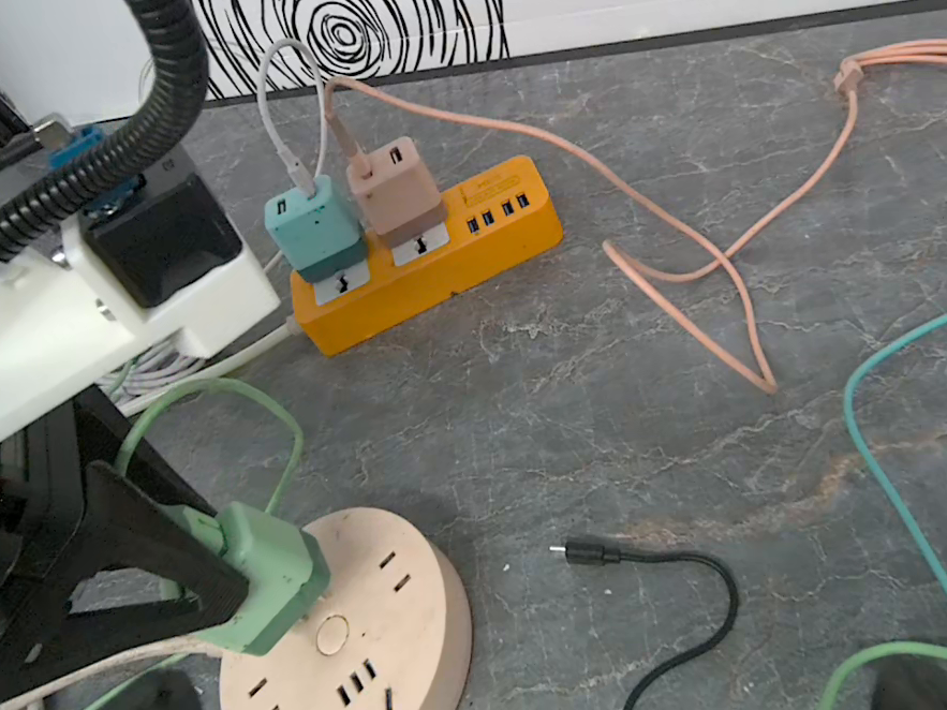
Query: If the teal charger at (316, 226) started tipping sideways toward the orange power strip at (503, 226), which side of the teal charger at (316, 226), left or right as the camera sees it, would need a brace?
Result: right
Query: Putting the orange power strip at (503, 226) and the teal charger at (316, 226) in a lunchbox without changing their sideways order in the image, on which side does the teal charger at (316, 226) end up: left or right?
Result: left
